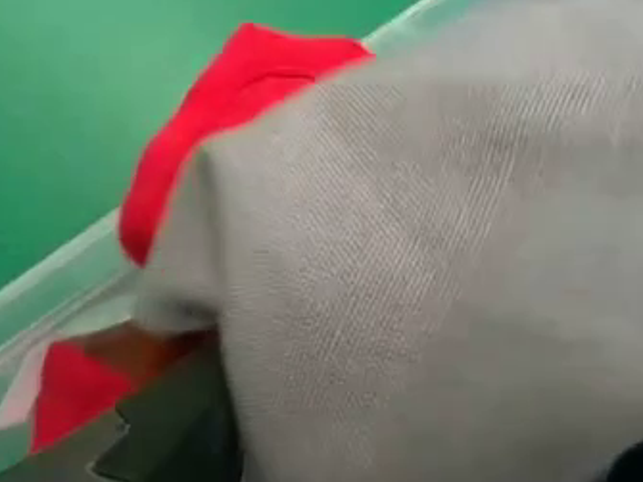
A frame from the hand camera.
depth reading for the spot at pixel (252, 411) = 3.2 inches.
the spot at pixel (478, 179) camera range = 2.9 inches.
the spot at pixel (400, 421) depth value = 2.9 inches.
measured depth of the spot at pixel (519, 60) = 3.0 inches.
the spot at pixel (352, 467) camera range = 3.0 inches.
